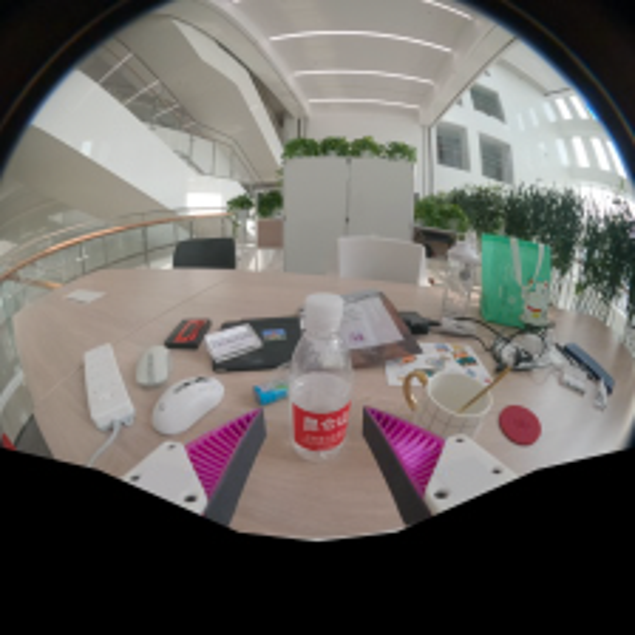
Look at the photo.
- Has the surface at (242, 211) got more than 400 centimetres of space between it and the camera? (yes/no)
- No.
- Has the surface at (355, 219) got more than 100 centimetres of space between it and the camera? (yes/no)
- Yes.
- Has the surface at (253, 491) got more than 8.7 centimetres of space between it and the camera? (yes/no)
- Yes.
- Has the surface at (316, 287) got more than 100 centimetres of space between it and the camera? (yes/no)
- No.
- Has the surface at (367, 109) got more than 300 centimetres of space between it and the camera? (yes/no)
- Yes.
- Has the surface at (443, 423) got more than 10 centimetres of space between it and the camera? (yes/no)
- Yes.
